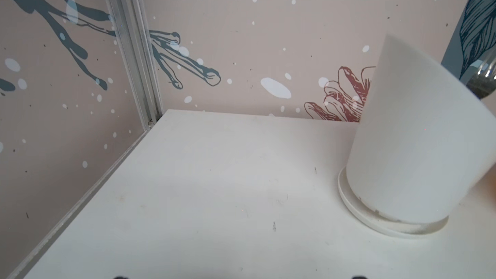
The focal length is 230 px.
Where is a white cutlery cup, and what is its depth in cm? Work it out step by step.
Pixel: (415, 155)
Endpoints: (355, 194), (458, 80)
Size in the image = √((458 - 355)² + (194 - 80)²) = 154 px
True size ≈ 13.4 cm
Depth = focal length · true size / size in the image = 230 · 13.4 / 154 = 20.0 cm
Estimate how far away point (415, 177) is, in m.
0.20
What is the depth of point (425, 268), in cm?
22.2
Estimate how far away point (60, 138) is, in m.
0.31
